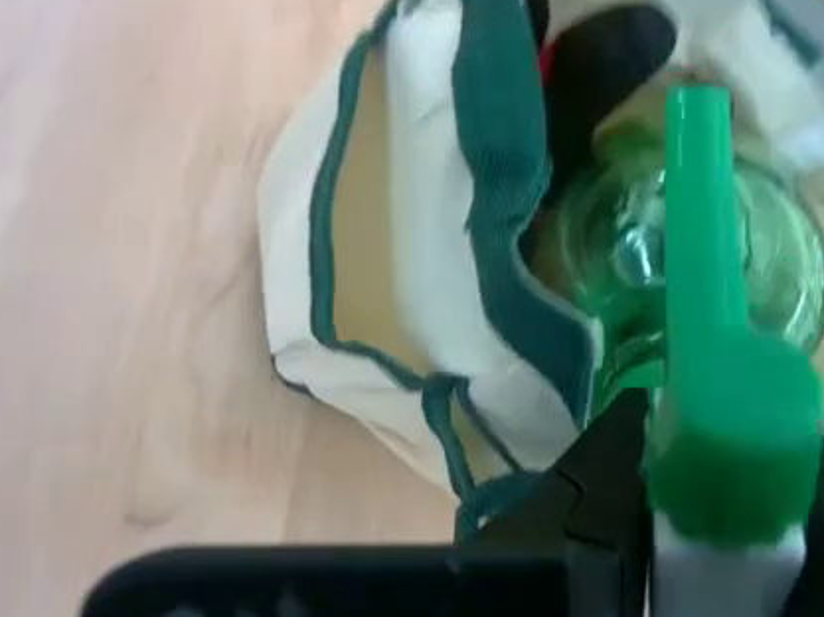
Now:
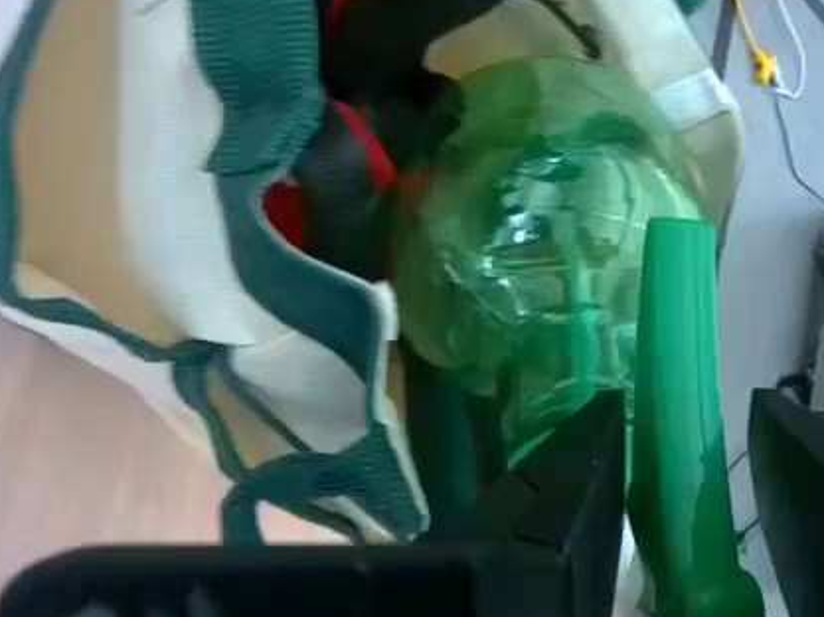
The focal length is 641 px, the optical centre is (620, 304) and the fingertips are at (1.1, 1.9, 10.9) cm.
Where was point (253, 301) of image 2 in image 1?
[495, 335]
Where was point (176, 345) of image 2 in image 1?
[430, 376]
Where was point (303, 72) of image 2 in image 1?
[530, 141]
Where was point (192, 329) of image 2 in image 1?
[443, 363]
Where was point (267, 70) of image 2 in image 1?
[507, 144]
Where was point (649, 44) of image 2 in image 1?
[772, 99]
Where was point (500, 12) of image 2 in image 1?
[646, 91]
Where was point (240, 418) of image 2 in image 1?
[472, 441]
